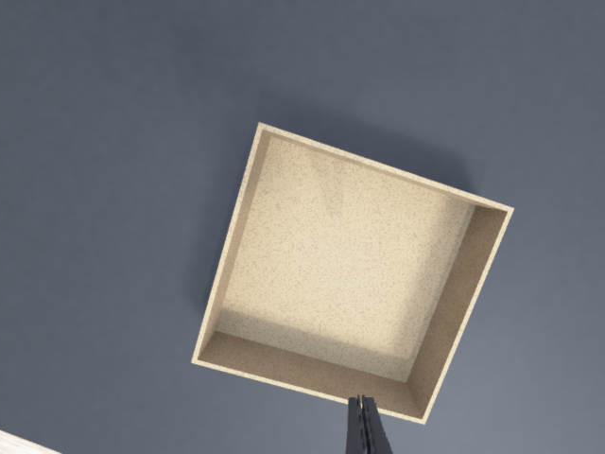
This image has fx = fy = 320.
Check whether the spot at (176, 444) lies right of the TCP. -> no
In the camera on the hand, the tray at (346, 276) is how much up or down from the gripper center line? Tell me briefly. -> Target offset 0.020 m up.
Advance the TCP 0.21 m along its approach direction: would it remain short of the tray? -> no
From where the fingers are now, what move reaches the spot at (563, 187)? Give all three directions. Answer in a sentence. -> Travel 0.134 m to the right, 0.075 m up and 0.099 m forward.
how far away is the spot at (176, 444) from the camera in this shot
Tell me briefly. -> Maybe 0.217 m.
